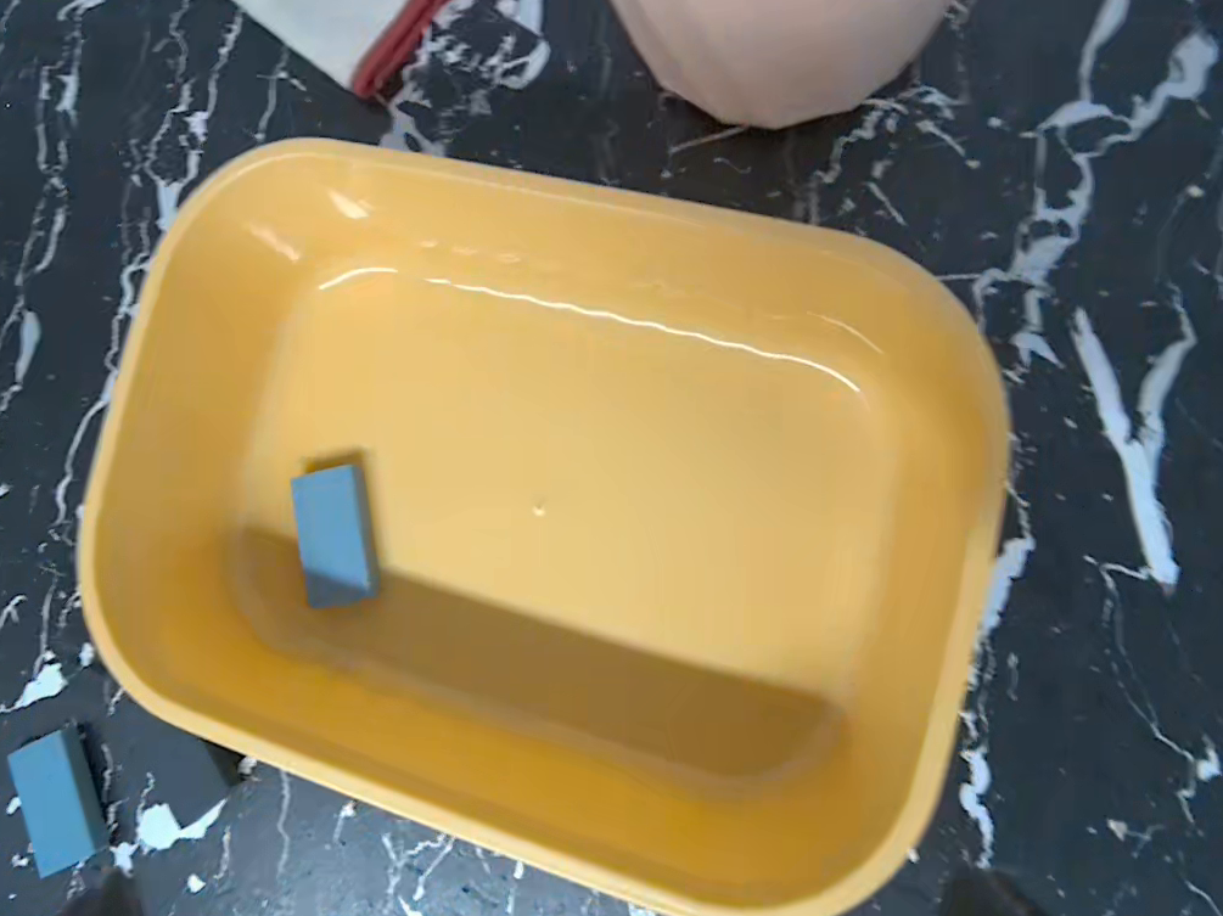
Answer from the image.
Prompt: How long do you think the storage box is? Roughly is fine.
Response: 24 centimetres.

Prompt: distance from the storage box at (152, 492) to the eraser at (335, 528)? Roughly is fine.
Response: 6 centimetres.

